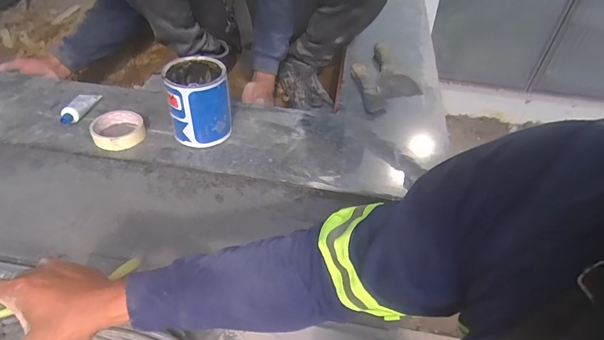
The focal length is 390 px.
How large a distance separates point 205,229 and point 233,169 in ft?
0.570

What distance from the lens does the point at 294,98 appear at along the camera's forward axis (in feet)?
3.290

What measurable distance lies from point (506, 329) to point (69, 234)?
2.945ft

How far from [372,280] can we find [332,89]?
46.62 inches

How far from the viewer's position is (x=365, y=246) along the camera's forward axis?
339 mm

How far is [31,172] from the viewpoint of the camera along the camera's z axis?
70.6 centimetres

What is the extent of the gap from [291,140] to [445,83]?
1877mm

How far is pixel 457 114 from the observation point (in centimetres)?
235.0

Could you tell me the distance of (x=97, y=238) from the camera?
866 millimetres

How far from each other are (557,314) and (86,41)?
3.385 ft

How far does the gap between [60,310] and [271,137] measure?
419mm

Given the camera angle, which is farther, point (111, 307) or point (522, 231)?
point (111, 307)

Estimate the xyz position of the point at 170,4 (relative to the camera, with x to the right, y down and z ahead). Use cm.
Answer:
(-25.4, -32.0, 75.6)

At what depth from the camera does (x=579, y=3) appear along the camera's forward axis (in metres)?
2.297

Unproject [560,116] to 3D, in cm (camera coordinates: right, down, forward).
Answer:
(162.4, -33.9, 245.6)

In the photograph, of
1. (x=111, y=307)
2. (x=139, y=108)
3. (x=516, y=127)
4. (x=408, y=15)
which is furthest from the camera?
(x=516, y=127)

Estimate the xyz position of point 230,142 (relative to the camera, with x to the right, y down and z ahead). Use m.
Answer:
(-0.125, -0.047, 0.684)

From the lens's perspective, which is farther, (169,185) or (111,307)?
(169,185)

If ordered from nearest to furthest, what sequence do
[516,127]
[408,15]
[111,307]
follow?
[111,307], [408,15], [516,127]

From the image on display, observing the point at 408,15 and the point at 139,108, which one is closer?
the point at 139,108

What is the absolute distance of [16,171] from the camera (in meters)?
0.710

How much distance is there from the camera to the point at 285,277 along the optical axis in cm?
40.7

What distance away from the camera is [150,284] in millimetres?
404
